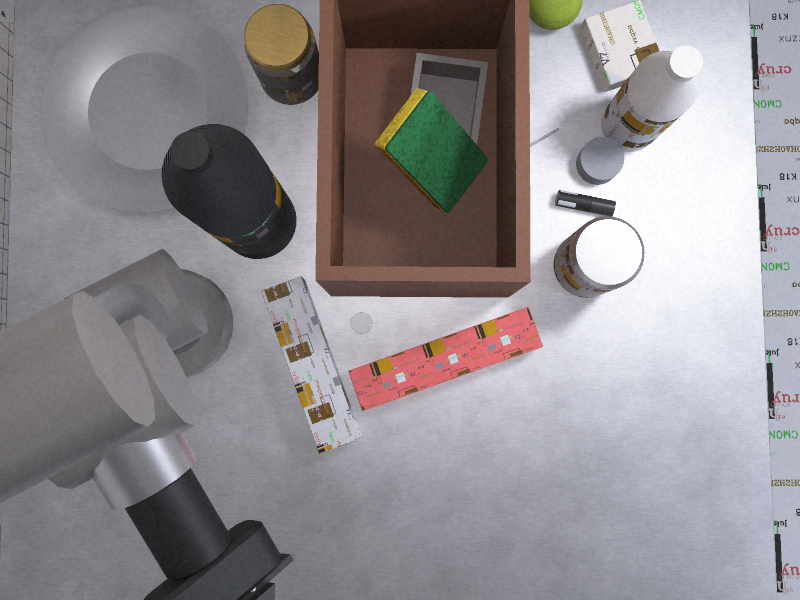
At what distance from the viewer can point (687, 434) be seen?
95.0 centimetres

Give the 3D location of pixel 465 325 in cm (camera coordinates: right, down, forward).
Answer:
(7.4, 2.9, 96.1)

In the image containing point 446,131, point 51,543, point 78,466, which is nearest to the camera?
point 78,466

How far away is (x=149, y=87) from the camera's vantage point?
0.981 metres

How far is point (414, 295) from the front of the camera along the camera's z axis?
945 millimetres

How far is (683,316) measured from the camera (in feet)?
3.151

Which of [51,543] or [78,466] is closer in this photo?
[78,466]

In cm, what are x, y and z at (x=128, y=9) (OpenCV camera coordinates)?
(-31.0, -33.2, 97.7)

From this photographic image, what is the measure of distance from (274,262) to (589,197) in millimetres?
361

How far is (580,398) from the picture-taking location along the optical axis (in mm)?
953

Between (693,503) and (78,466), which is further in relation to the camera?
(693,503)

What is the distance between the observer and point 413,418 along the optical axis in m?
0.953

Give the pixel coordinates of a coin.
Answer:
(361, 323)

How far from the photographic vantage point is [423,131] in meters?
0.847

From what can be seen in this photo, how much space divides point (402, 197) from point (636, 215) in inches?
10.48

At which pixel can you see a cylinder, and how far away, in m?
[600,160], 0.950 m

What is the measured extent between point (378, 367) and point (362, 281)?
0.488ft

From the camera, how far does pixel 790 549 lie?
171.4cm

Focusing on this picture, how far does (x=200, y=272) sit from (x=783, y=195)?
1314mm
